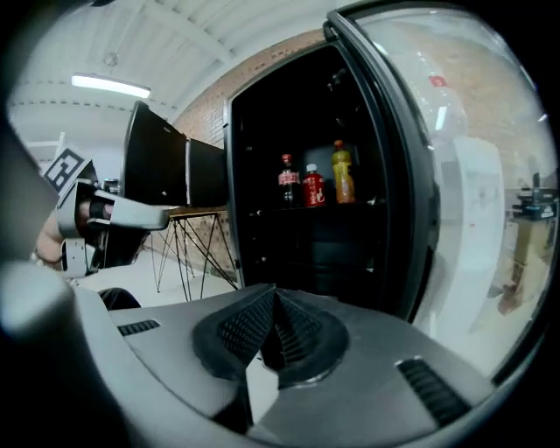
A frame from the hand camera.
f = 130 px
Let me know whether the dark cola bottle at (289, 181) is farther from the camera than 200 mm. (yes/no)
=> yes
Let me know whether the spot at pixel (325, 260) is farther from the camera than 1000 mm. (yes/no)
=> no
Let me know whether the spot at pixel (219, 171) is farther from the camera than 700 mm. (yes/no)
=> yes
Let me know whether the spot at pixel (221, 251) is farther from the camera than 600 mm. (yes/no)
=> yes
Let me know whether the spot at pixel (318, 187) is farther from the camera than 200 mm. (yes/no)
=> yes
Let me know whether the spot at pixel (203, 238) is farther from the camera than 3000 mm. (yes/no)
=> no
